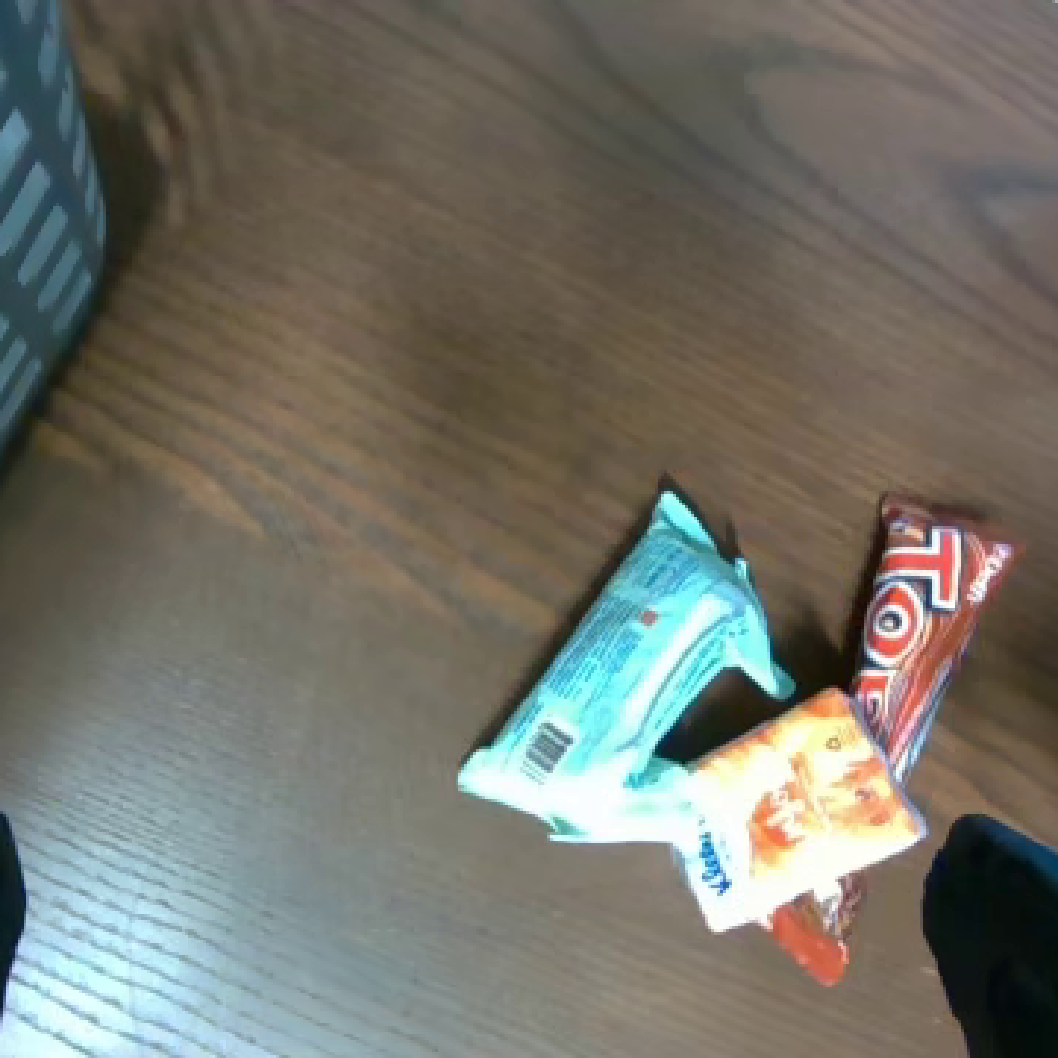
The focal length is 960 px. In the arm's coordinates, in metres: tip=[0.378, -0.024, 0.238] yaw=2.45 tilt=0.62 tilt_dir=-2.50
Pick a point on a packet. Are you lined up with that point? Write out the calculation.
Packet: pixel (674, 627)
Spot straight below the gripper: (347, 724)
Gap right in the image ≈ 0.104 m
Gap up in the image ≈ 0.034 m
Image right, in the arm's axes = (cos(yaw), sin(yaw)) = (cos(2.45), sin(2.45)) = (-0.770, 0.638)
Image up, in the arm's axes = (-sin(yaw), cos(yaw)) = (-0.638, -0.770)
Move = gap right · image right + gap up · image up = 0.104 · (-0.770, 0.638) + 0.034 · (-0.638, -0.770) = (-0.102, 0.040) m
Target = tip + move = (0.378, -0.024) + (-0.102, 0.040) = (0.276, 0.016) m
Distance to move = √((-0.102)² + 0.040²) = 0.110 m
Lined up (within 0.02 m)? 0.110 ≥ 0.02, so no
